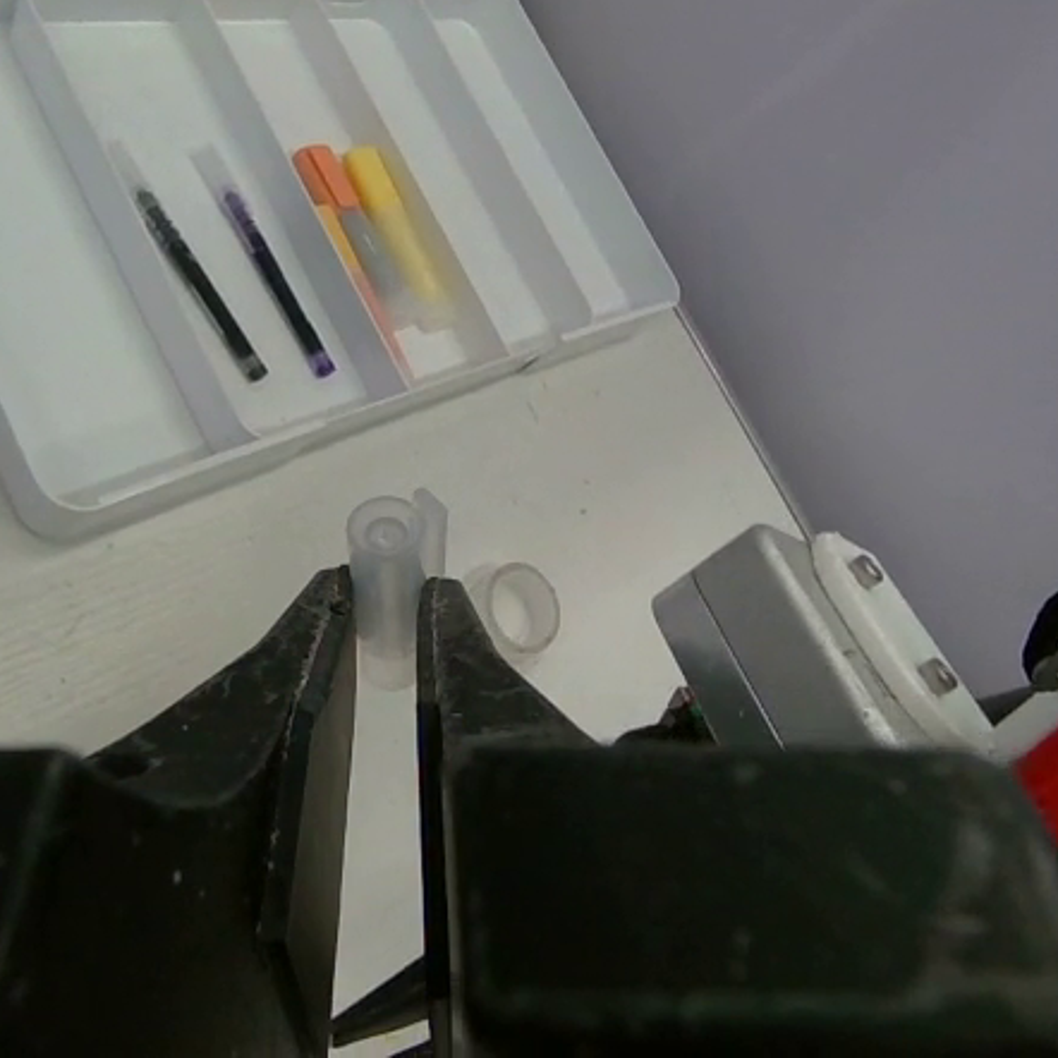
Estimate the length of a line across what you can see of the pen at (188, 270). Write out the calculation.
Physical size ≈ 14.4 cm
Endpoints: (108, 144), (259, 380)
Size in pixels = √((259 - 108)² + (380 - 144)²) = 280 px
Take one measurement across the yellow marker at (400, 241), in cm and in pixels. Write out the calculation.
Physical size ≈ 11.7 cm
Endpoints: (355, 147), (442, 326)
Size in pixels = √((442 - 355)² + (326 - 147)²) = 199 px
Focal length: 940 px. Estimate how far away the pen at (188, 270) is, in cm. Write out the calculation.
Distance = focal length · physical size / size in pixels = 940 · 14.4 / 280 = 48.3 cm
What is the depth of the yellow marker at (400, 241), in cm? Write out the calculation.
Distance = focal length · physical size / size in pixels = 940 · 11.7 / 199 = 55.3 cm
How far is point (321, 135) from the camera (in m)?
0.565
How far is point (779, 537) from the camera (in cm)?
14.8
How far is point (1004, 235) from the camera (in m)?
0.594
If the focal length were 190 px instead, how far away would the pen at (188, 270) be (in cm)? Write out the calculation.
Distance = focal length · physical size / size in pixels = 190 · 14.4 / 280 = 9.8 cm
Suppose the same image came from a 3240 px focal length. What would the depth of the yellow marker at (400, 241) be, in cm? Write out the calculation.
Distance = focal length · physical size / size in pixels = 3240 · 11.7 / 199 = 190.5 cm
